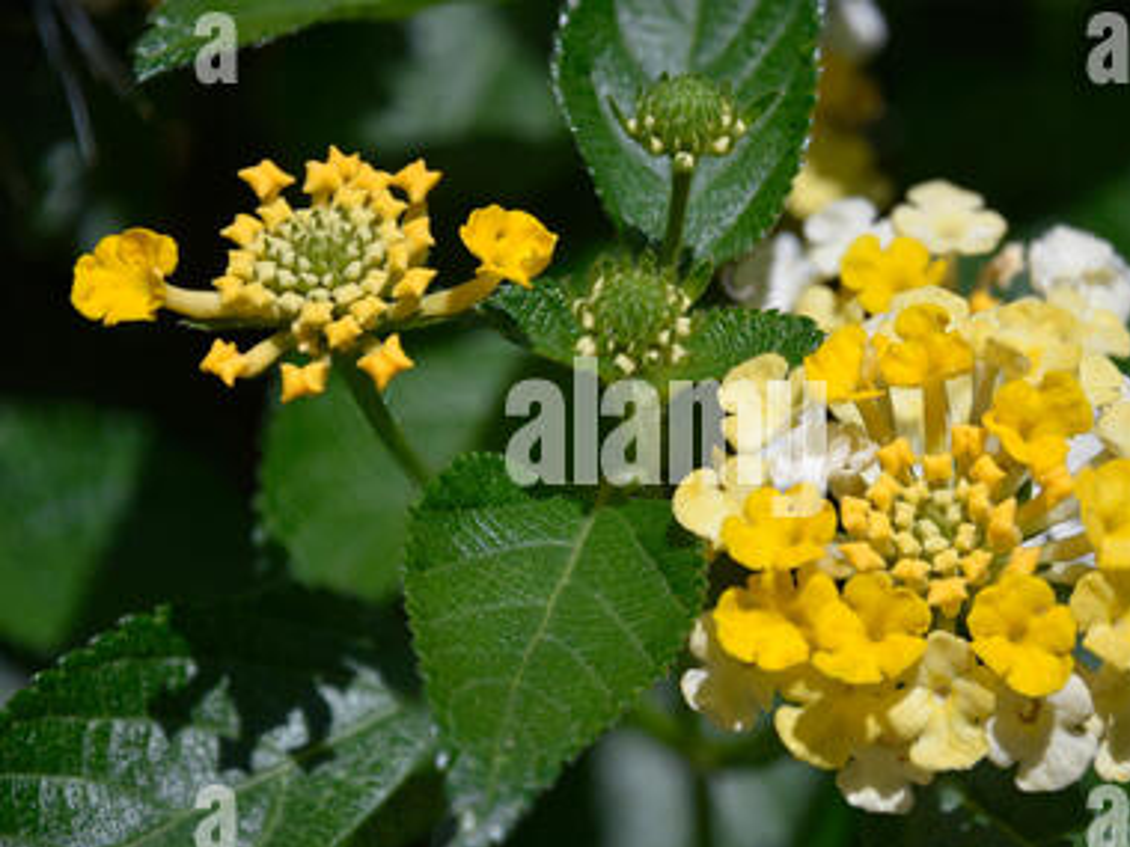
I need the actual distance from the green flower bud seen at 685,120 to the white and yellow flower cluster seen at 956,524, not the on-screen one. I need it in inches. 1.4
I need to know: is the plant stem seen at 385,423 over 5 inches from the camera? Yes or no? Yes.
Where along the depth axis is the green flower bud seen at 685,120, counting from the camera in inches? 6.6
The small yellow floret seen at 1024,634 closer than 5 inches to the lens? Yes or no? No.
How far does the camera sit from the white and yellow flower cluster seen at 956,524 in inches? 6.3
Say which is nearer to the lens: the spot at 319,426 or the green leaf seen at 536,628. green leaf seen at 536,628
